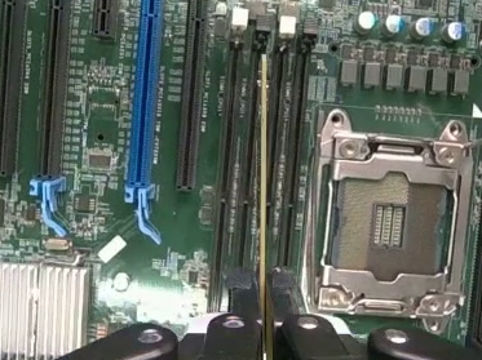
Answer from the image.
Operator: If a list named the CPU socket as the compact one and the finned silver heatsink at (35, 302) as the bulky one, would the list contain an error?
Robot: yes
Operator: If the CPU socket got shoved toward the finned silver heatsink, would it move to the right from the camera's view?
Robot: no
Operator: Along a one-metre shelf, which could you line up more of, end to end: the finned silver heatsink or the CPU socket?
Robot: the finned silver heatsink
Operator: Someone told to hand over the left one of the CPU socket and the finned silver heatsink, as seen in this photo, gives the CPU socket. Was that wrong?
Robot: yes
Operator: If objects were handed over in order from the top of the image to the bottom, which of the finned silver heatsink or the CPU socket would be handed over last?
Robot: the finned silver heatsink
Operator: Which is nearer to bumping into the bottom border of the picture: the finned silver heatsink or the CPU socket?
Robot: the finned silver heatsink
